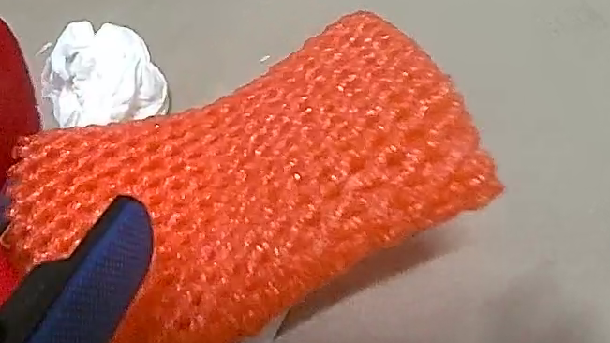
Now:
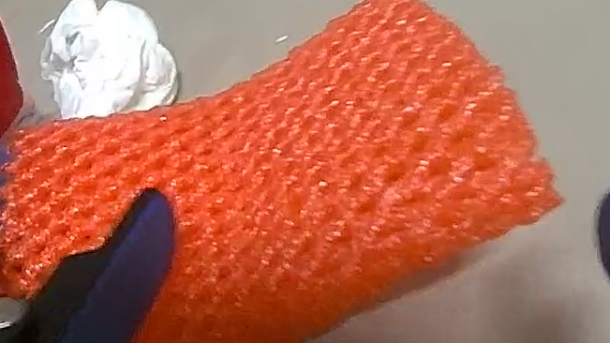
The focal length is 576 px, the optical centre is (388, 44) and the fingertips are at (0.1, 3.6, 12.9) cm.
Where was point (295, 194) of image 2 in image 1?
[273, 186]
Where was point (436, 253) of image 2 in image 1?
[393, 232]
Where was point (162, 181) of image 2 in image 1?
[156, 180]
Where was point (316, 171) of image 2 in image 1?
[291, 167]
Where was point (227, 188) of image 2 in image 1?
[214, 185]
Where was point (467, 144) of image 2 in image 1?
[419, 140]
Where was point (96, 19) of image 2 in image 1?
[92, 41]
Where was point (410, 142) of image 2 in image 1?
[372, 139]
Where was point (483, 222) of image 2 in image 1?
[434, 206]
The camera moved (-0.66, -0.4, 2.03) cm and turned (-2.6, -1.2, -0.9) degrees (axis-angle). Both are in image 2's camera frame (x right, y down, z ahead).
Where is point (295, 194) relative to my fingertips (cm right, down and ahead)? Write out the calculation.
Match in image 1: (273, 186)
Lens distortion: small
Corrected for the turn = (273, 186) rotated by (2.6, 1.2, 0.9) degrees = (285, 156)
Parallax in y = 156 - 194 = -38 px
Pixels from centre = 156 - 44 = 112 px
Depth = (focal length * move down - pixels from centre * move ahead) / parallax = (576 * (-0.4) - 112 * 2.03) / (-38) = (-230.4 - 227.36) / (-38) = -457.76 / (-38) = 12.0 cm
Right of the camera = (x - centre x) * depth / focal length = (295 - 388) * 12.0 / 576 = -1.9 cm
Down from the camera = (y - centre y) * depth / focal length = (194 - 44) * 12.0 / 576 = 3.1 cm
From the fingertips = (right, down, depth) - fingertips = (-1.9, 3.1, 12.0) - (0.1, 3.6, 12.9) = (-2.0, -0.5, -0.9) cm
If I closed now, would that point be between the fingertips? maybe
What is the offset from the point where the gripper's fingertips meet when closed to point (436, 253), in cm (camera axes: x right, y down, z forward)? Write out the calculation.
Match in image 1: (393, 232)
Lens distortion: small
Corrected for the turn = (393, 232) rotated by (2.6, 1.2, 0.9) degrees = (402, 204)
Parallax in y = 204 - 253 = -49 px
Pixels from centre = 204 - 44 = 160 px
Depth = (focal length * move down - pixels from centre * move ahead) / parallax = (576 * (-0.4) - 160 * 2.03) / (-49) = (-230.4 - 324.8) / (-49) = -555.2 / (-49) = 11.3 cm
Right of the camera ≈ 1.0 cm
Down from the camera ≈ 4.3 cm
From the fingertips = (right, down, depth) - fingertips = (1.0, 4.3, 11.3) - (0.1, 3.6, 12.9) = (0.9, 0.7, -1.6) cm
If I closed now, would that point be between the fingertips? yes
